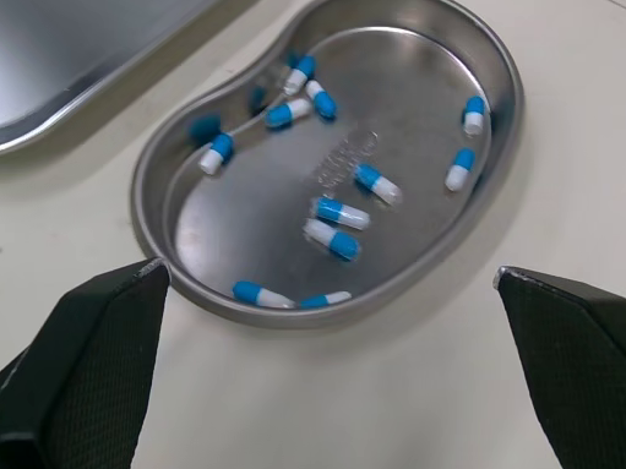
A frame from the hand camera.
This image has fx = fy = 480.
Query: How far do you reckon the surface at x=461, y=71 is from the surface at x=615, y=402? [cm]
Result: 18.5 cm
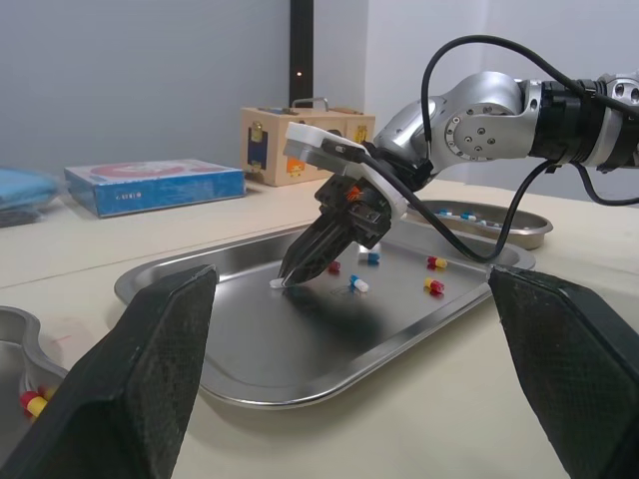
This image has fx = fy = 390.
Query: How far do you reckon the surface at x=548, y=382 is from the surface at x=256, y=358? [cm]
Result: 17.9 cm
